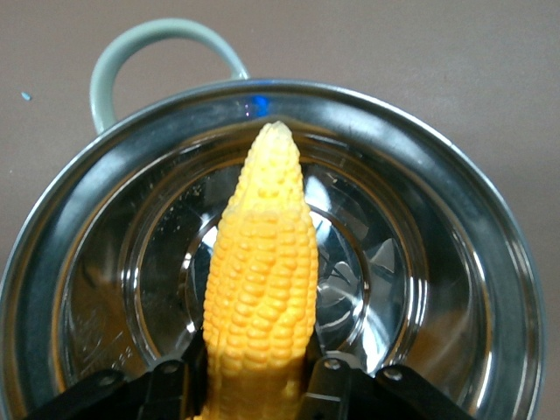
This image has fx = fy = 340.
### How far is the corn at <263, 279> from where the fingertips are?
Something like 0.059m.

